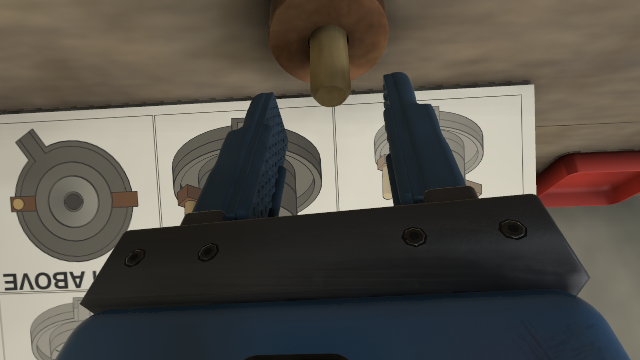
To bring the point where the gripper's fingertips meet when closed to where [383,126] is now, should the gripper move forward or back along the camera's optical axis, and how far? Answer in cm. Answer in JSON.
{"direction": "forward", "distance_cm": 7.9}

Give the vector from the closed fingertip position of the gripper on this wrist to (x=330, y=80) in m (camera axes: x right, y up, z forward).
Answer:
(-0.001, 0.012, -0.005)

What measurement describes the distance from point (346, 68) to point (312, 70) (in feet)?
0.054

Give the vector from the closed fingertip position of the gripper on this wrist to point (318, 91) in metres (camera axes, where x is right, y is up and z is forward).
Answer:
(-0.006, 0.008, -0.002)

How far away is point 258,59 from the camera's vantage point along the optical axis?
20.5 centimetres

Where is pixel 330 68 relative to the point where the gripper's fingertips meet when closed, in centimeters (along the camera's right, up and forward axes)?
(-0.1, 1.9, -0.3)

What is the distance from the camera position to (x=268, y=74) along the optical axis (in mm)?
217

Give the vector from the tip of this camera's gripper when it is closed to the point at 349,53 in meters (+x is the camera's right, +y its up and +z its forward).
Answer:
(0.011, 0.037, 0.026)

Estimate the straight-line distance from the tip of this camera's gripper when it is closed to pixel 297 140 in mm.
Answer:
85

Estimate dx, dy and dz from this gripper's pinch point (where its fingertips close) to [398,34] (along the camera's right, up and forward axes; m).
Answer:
(0.042, 0.055, 0.041)

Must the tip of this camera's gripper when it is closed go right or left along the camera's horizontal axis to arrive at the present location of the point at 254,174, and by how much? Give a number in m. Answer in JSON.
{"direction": "left", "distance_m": 0.027}

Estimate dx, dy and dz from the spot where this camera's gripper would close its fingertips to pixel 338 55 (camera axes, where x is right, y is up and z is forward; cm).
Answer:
(0.3, 2.7, 0.2)

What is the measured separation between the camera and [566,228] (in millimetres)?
411

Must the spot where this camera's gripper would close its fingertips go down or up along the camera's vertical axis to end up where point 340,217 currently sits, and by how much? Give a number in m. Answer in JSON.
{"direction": "down", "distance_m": 0.041}

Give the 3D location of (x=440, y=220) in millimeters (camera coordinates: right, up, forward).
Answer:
(24, -8, 63)

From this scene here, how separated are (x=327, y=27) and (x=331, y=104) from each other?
0.040 metres

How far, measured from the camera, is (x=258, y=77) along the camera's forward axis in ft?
0.719

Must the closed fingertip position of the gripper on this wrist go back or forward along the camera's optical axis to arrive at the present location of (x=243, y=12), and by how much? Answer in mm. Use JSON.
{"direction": "forward", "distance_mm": 26}

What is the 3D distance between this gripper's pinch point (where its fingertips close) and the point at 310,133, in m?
0.082
